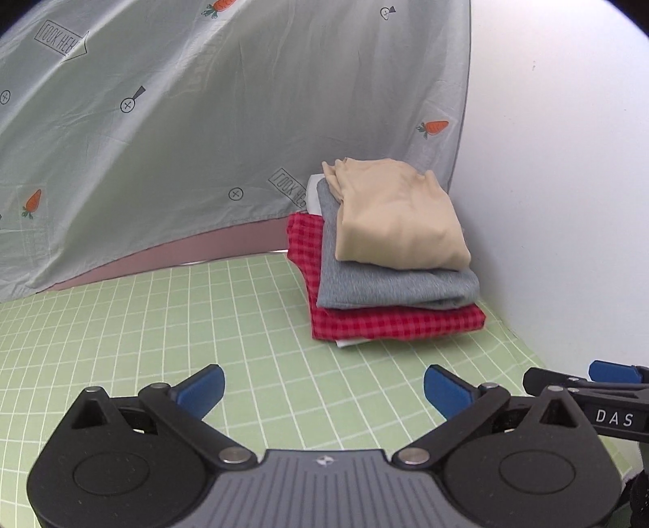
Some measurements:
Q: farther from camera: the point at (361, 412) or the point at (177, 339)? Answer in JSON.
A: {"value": "point at (177, 339)"}
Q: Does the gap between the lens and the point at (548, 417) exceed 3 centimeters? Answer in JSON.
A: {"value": true}
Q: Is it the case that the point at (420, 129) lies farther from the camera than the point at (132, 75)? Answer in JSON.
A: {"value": true}
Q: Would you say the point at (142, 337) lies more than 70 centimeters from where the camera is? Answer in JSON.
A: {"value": false}
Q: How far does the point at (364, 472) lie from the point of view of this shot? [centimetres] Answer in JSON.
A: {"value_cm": 5.5}
